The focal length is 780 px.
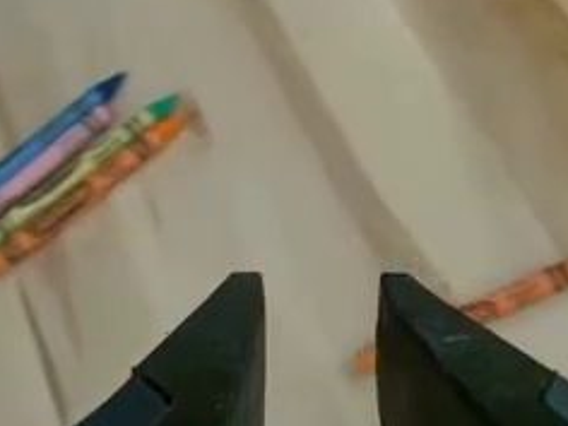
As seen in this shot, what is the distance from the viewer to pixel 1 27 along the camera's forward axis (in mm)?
332

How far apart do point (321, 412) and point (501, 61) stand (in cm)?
14.6

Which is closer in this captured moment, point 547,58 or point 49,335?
point 49,335

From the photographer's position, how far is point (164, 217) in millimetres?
287

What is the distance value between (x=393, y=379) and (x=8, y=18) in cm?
29.1

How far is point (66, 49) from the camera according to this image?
32.3cm

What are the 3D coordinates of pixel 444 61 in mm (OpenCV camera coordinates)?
(61, -58, 299)

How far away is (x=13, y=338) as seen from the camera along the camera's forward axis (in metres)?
0.275

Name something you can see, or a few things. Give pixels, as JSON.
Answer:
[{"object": "orange crayon", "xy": [482, 309]}]

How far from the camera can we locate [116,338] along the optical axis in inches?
10.66

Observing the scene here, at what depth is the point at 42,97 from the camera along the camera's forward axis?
12.39 inches

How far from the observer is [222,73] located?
30.9 centimetres

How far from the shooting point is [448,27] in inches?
12.00

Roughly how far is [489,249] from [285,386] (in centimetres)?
8.3

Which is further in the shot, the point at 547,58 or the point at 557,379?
the point at 547,58

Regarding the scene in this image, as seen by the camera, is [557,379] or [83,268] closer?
[557,379]

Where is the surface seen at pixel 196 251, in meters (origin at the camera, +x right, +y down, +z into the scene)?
(-0.031, 0.014, 0.280)

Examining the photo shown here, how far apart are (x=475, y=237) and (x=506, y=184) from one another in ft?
0.076
